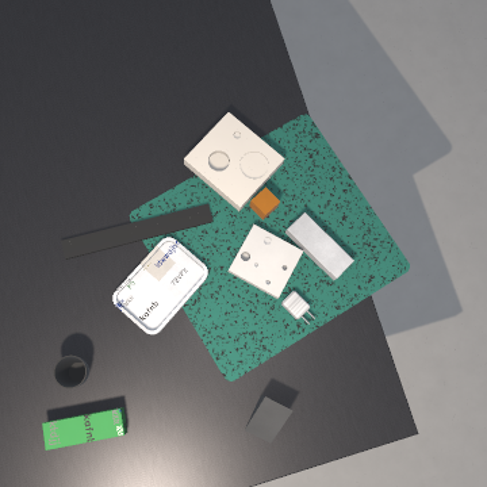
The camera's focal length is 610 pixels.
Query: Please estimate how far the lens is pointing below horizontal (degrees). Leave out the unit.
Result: 77
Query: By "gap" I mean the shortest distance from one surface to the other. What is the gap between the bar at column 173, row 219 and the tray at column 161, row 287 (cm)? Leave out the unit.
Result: 0.9
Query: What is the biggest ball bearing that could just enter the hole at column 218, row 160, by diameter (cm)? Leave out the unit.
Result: 3.7
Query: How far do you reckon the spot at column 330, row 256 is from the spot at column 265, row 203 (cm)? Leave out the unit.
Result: 13.8
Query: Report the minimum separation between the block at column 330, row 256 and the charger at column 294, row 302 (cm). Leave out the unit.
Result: 6.2
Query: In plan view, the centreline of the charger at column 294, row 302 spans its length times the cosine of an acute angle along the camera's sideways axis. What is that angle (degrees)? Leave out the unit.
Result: 45
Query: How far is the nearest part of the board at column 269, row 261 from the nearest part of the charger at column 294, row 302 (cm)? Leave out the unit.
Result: 0.9
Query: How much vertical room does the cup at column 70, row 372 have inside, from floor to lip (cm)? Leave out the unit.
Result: 6.8
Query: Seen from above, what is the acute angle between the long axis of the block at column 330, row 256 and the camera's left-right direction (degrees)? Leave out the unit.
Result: 45
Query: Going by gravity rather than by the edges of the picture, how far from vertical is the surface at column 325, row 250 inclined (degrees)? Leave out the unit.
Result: 90
